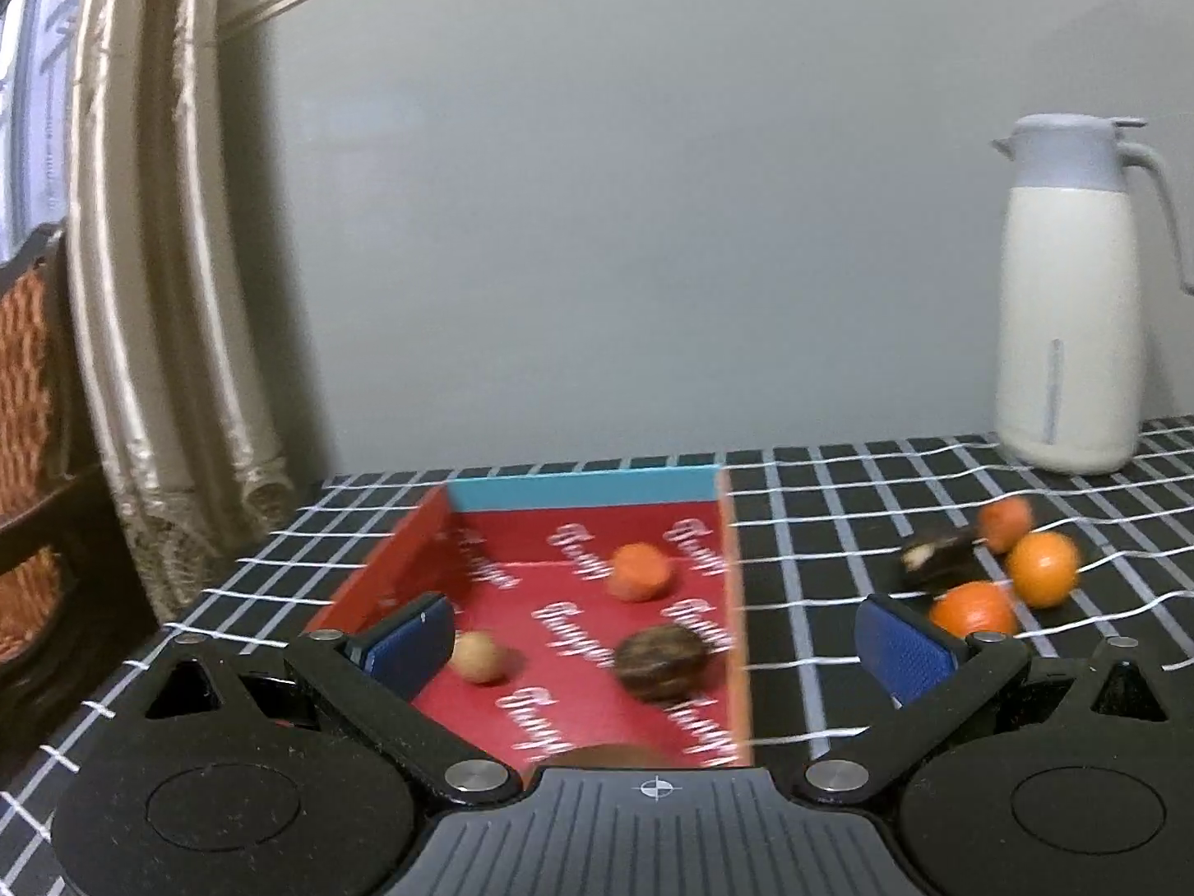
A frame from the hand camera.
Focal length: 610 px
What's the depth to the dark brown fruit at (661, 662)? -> 22.8 cm
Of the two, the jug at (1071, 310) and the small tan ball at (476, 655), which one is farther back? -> the jug
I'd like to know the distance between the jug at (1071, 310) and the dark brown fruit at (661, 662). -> 35.2 cm
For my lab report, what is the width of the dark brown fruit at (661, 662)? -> 4.0 cm
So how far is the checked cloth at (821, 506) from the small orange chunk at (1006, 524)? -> 12.9 cm
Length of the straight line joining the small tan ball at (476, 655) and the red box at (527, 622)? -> 5.5 cm
